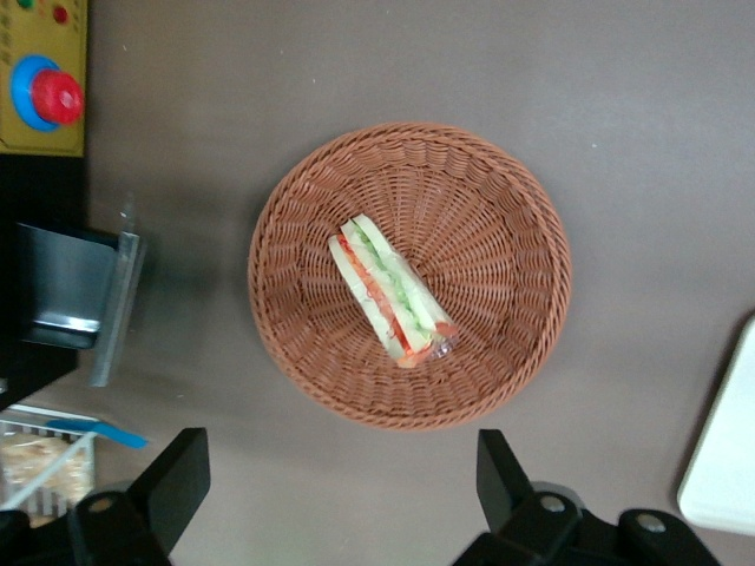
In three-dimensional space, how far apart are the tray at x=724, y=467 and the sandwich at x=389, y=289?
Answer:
437 mm
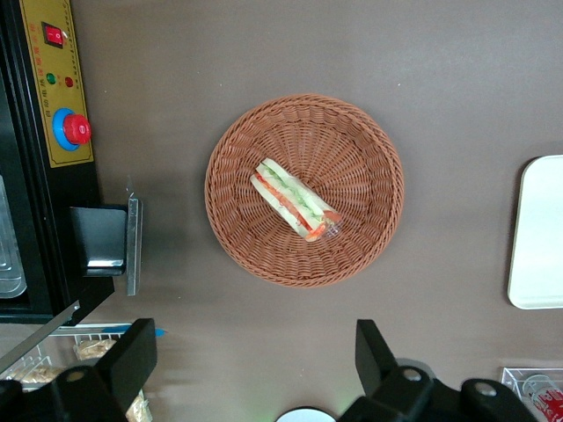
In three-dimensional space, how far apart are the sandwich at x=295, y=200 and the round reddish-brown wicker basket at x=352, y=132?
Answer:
138 mm
